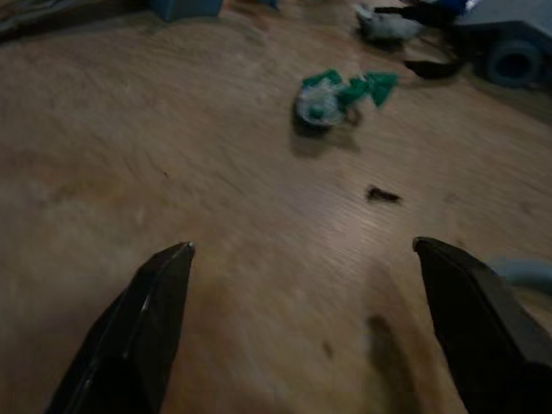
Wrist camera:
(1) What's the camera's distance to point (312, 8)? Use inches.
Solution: 9.6 in
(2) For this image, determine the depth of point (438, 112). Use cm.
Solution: 19.3 cm
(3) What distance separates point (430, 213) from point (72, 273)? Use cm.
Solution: 13.3 cm
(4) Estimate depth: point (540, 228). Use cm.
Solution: 15.2 cm
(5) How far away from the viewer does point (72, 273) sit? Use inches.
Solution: 4.6 in
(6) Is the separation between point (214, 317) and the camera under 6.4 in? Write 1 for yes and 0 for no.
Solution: 1
